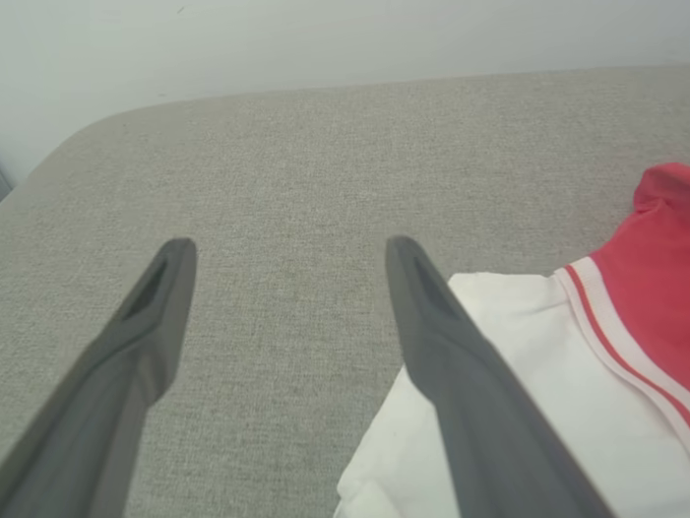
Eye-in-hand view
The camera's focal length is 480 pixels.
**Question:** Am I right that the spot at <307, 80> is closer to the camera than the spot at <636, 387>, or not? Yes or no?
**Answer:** No.

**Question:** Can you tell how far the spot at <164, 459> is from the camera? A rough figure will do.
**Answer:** 199 millimeters.

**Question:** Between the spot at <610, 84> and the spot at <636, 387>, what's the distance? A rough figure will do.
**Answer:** 293 millimeters.

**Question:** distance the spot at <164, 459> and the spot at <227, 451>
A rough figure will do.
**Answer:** 27 millimeters.

